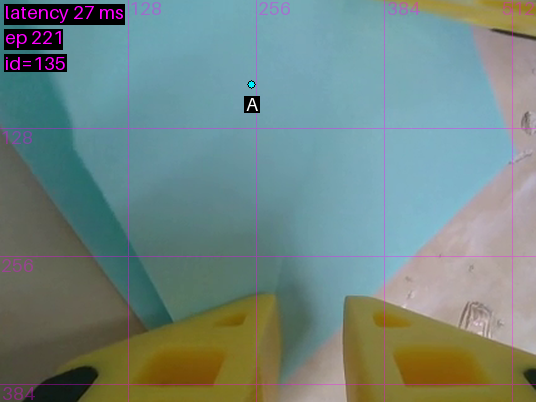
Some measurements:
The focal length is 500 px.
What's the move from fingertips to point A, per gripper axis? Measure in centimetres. 1.1 cm left, 4.1 cm up, 1.5 cm forward
